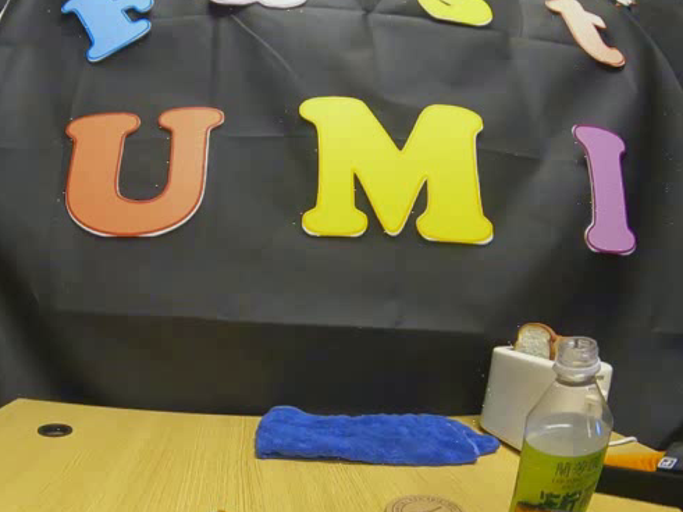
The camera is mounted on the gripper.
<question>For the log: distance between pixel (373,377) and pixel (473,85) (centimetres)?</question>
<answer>Estimated: 68.2 centimetres.</answer>
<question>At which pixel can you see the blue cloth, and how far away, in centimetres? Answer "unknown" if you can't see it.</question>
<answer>(369,437), 58.1 centimetres</answer>
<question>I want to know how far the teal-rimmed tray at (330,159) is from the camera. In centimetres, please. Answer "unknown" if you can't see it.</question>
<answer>unknown</answer>
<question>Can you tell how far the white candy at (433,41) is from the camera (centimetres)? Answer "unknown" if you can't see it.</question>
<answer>unknown</answer>
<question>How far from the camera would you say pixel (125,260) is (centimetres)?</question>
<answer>The camera is 71.6 centimetres from pixel (125,260).</answer>
